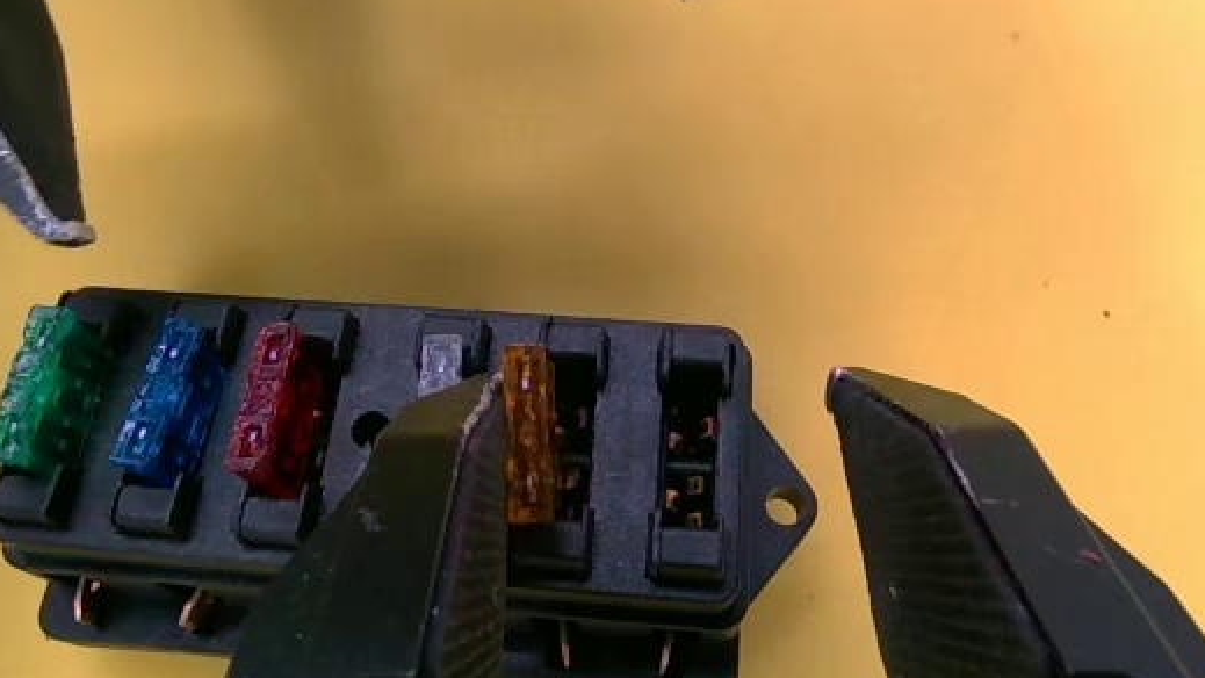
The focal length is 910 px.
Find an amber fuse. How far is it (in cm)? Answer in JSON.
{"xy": [530, 433], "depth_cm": 10.5}
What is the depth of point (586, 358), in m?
0.116
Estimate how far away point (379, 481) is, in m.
0.072
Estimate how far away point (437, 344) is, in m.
0.107
